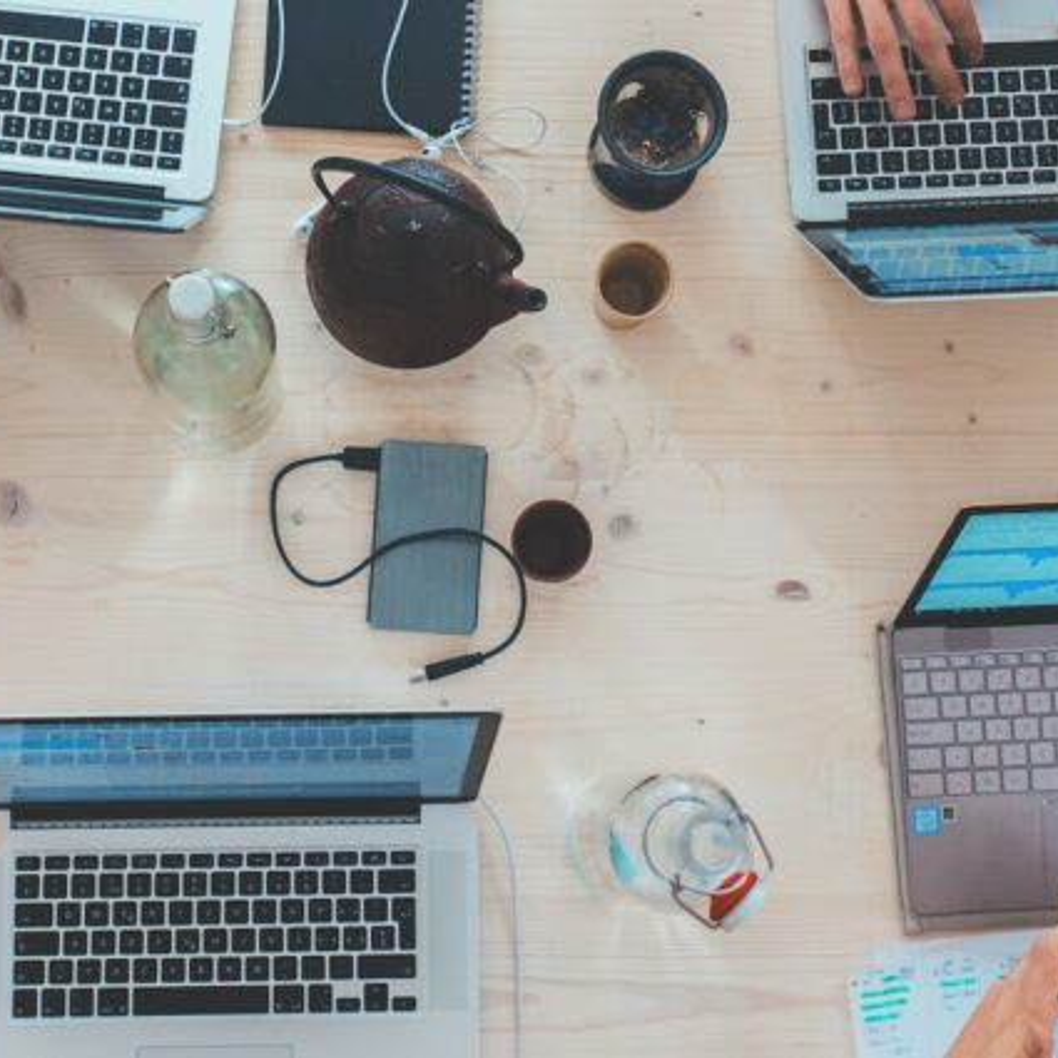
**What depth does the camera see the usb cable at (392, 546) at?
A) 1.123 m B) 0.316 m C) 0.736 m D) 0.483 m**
A)

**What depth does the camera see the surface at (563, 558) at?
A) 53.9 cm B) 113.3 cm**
B)

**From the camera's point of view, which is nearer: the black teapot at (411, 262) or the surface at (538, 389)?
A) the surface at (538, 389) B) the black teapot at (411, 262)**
B)

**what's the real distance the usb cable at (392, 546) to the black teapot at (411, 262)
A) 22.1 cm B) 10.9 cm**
A)

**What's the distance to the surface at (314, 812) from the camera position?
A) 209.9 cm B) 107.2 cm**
B)

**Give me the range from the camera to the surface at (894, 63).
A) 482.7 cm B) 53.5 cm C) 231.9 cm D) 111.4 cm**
D)

